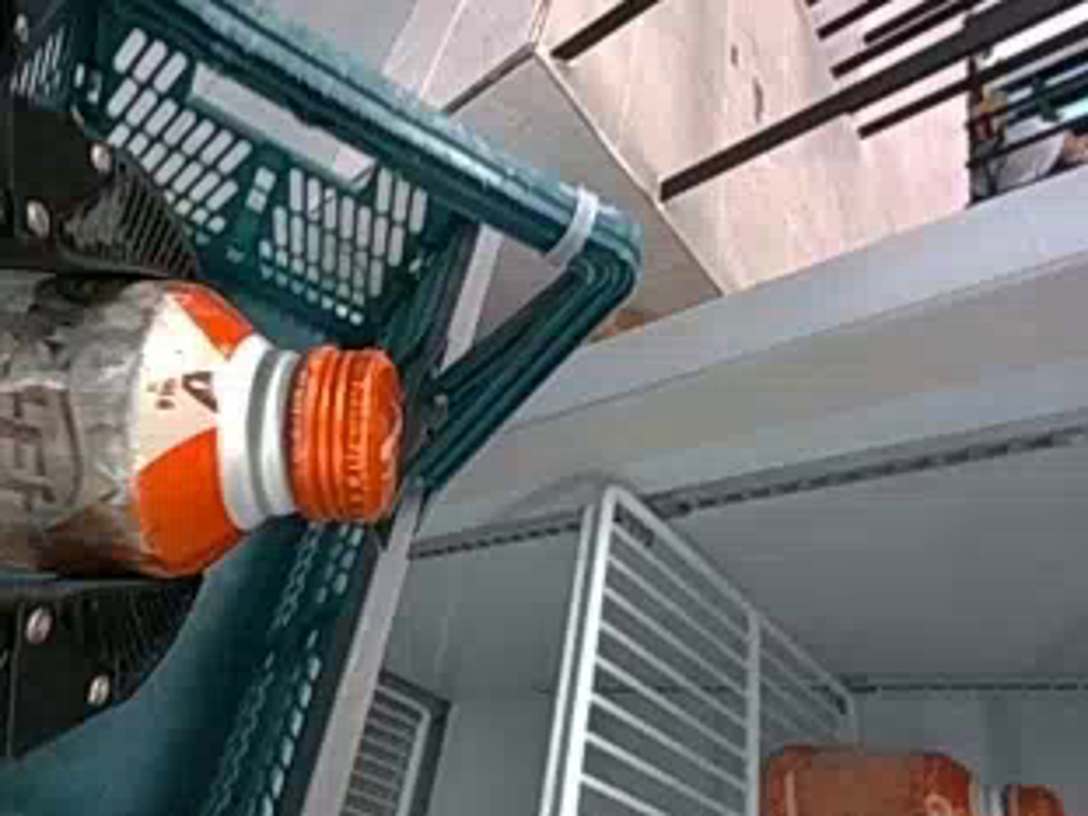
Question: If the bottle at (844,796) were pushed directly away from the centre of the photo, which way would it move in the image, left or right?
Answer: right

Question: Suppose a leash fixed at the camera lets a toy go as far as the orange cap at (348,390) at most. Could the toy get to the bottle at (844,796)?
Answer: no

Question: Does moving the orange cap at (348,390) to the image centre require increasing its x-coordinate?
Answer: yes

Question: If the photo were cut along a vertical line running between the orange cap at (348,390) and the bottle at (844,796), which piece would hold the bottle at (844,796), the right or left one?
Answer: right

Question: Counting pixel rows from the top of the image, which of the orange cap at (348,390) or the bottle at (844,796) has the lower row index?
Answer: the orange cap

